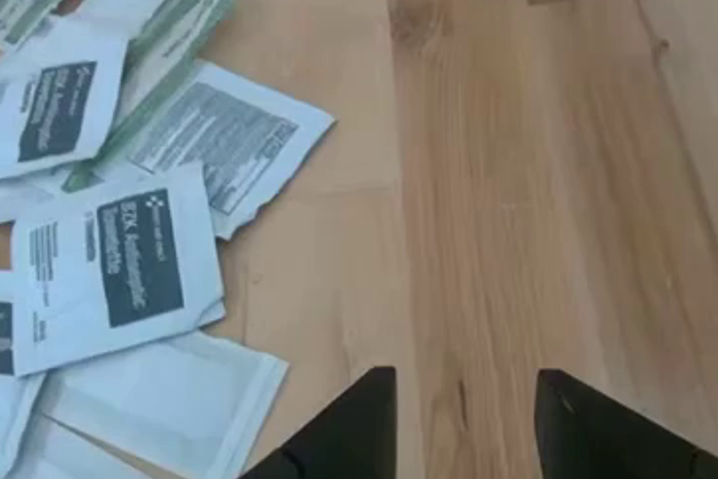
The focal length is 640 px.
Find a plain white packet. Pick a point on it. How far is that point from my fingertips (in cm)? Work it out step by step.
Where the fingertips would meet: pixel (475, 389), depth ≈ 10.9 cm
Plain white packet: pixel (171, 398), depth ≈ 15.7 cm
Forward = object depth − fingertip depth = 15.7 − 10.9 = 4.8 cm
Right of the fingertips ≈ -7.0 cm
Down from the fingertips ≈ 1.1 cm
Distance = √(forward² + right² + down²) = √(4.8² + (-7.0)² + 1.1²) = 8.6 cm
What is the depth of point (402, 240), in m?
0.17
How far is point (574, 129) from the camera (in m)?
0.17
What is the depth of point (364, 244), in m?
0.17
